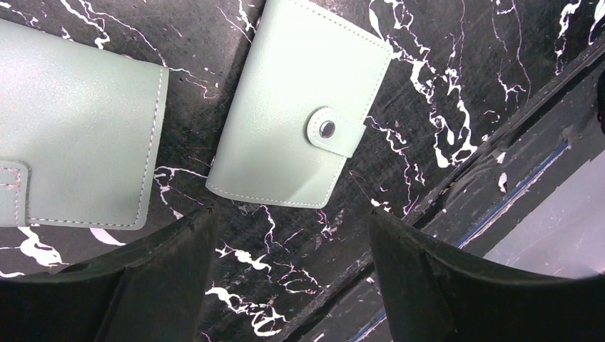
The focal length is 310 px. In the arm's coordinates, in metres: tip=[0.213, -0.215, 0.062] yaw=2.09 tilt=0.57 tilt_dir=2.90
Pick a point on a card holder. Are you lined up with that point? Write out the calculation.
Card holder: pixel (318, 60)
Spot straight below the gripper: (272, 184)
Offset right in the picture: about 0.026 m
Offset up in the picture: about 0.064 m
Picture right, in the arm's axes = (cos(yaw), sin(yaw)) = (cos(2.09), sin(2.09)) = (-0.496, 0.868)
Picture up, in the arm's axes = (-sin(yaw), cos(yaw)) = (-0.868, -0.496)
Move = offset right * picture right + offset up * picture up = 0.026 * (-0.496, 0.868) + 0.064 * (-0.868, -0.496) = (-0.068, -0.009) m
Goal = tip + move = (0.213, -0.215) + (-0.068, -0.009) = (0.145, -0.224) m
Length of the move = sqrt((-0.068)^2 + (-0.009)^2) = 0.069 m
Lined up (within 0.02 m)? 0.069 >= 0.02, so no
